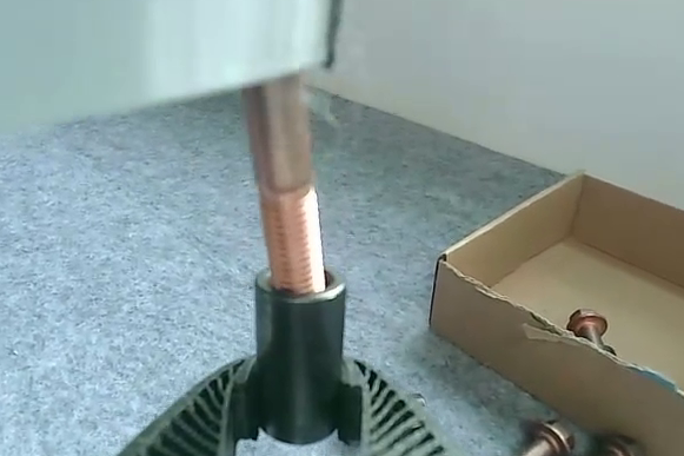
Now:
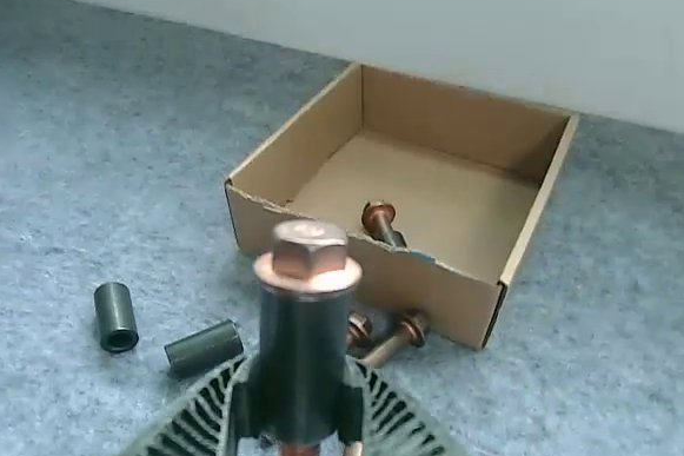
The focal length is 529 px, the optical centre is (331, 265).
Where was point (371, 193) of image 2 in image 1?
[580, 302]
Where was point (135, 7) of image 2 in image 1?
[357, 97]
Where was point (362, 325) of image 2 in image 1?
[565, 439]
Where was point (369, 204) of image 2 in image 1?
[578, 312]
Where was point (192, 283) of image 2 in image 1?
[379, 348]
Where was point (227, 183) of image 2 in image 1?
[441, 258]
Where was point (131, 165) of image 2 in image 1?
[335, 227]
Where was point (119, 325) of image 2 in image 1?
hidden
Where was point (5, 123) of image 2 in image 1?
[234, 172]
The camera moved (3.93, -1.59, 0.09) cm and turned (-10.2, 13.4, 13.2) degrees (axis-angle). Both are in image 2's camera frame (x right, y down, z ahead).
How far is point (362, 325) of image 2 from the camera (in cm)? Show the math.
In image 1: (565, 439)
Lens distortion: small
Corrected for the turn = (565, 439) rotated by (10.2, -13.4, -13.2) degrees = (444, 293)
Shift in x = 444 - 362 = 82 px
Pixels from centre = 444 - 331 = 113 px
Depth = (focal length * move right - pixels from centre * move ahead) / shift = (529 * 3.93 - 113 * 0.09) / 82 = (2078.97 - 10.17) / 82 = 2068.8 / 82 = 25.2 cm
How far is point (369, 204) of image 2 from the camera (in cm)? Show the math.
In image 1: (578, 312)
Lens distortion: small
Corrected for the turn = (578, 312) rotated by (10.2, -13.4, -13.2) degrees = (435, 178)
Shift in x = 435 - 369 = 66 px
Pixels from centre = 435 - 331 = 104 px
Depth = (focal length * move right - pixels from centre * move ahead) / shift = (529 * 3.93 - 104 * 0.09) / 66 = (2078.97 - 9.36) / 66 = 2069.61 / 66 = 31.4 cm
